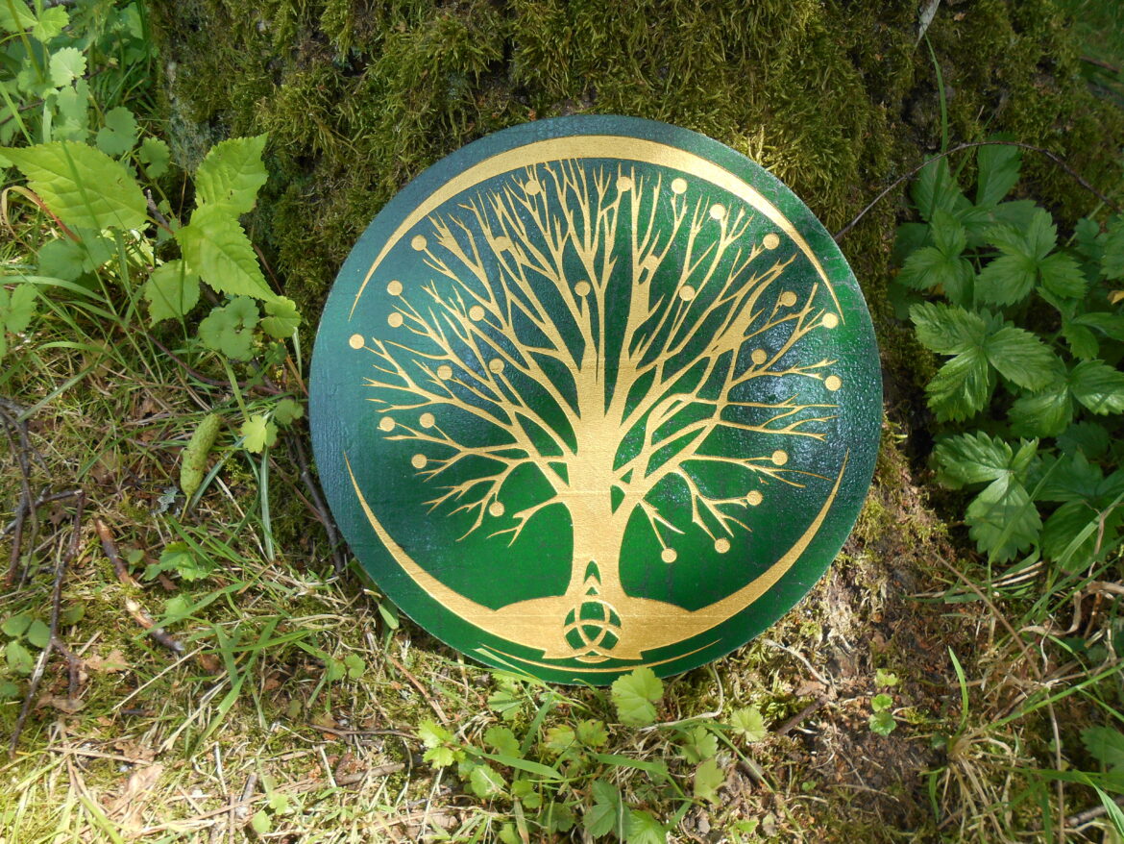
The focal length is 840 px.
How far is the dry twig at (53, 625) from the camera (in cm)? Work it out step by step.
Opposite edges: (84, 494), (12, 758)
True span ≈ 14.4 cm
Span in pixels = √((84 − 12)² + (758 − 494)²) = 274 px
Distance = focal length × true span / span in pixels = 840 × 14.4 / 274 = 44.1 cm
